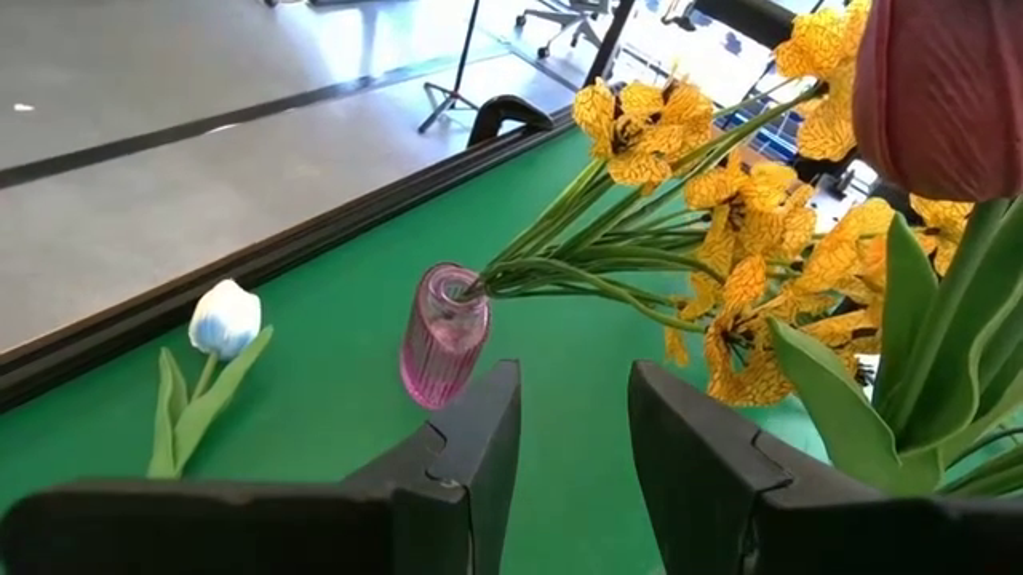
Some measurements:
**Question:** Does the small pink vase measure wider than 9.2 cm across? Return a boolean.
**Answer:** false

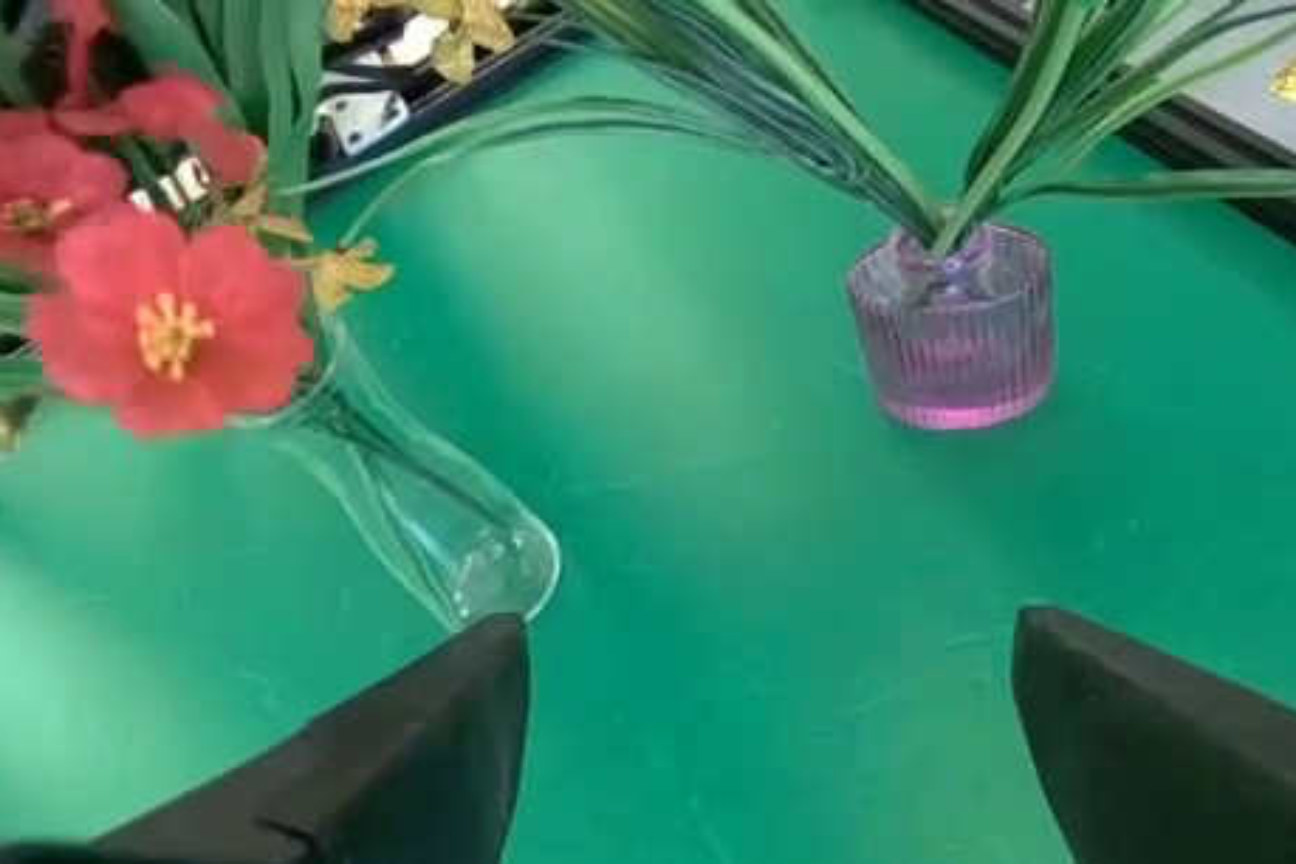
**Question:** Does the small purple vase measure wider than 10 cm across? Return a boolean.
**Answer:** false

